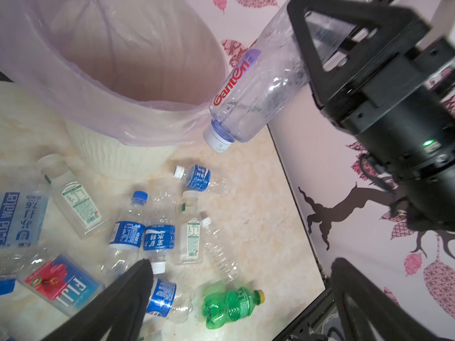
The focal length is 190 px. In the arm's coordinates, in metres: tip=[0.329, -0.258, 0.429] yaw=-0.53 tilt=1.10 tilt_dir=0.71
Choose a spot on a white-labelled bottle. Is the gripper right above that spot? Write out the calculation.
White-labelled bottle: pixel (124, 246)
Going straight down, the gripper lands at: (130, 281)
Offset right in the image: about -0.030 m
Offset up in the image: about 0.054 m
Image right, in the arm's axes = (cos(yaw), sin(yaw)) = (cos(-0.53), sin(-0.53)) = (0.863, -0.506)
Image up, in the arm's axes = (-sin(yaw), cos(yaw)) = (0.506, 0.863)
Move = offset right * image right + offset up * image up = -0.030 * (0.863, -0.506) + 0.054 * (0.506, 0.863) = (0.001, 0.062) m
New position = tip + move = (0.329, -0.258) + (0.001, 0.062) = (0.330, -0.196) m
Distance to move = sqrt(0.001^2 + 0.062^2) = 0.062 m
Lined up (within 0.02 m)? 0.062 >= 0.02, so no
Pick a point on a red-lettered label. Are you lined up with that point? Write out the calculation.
Red-lettered label: pixel (250, 56)
Going straight down, the gripper lands at: (130, 281)
Offset right in the image: about 0.006 m
Offset up in the image: about 0.159 m
Image right, in the arm's axes = (cos(yaw), sin(yaw)) = (cos(-0.53), sin(-0.53)) = (0.863, -0.506)
Image up, in the arm's axes = (-sin(yaw), cos(yaw)) = (0.506, 0.863)
Move = offset right * image right + offset up * image up = 0.006 * (0.863, -0.506) + 0.159 * (0.506, 0.863) = (0.086, 0.134) m
New position = tip + move = (0.329, -0.258) + (0.086, 0.134) = (0.415, -0.124) m
Distance to move = sqrt(0.086^2 + 0.134^2) = 0.159 m
Lined up (within 0.02 m)? 0.159 >= 0.02, so no
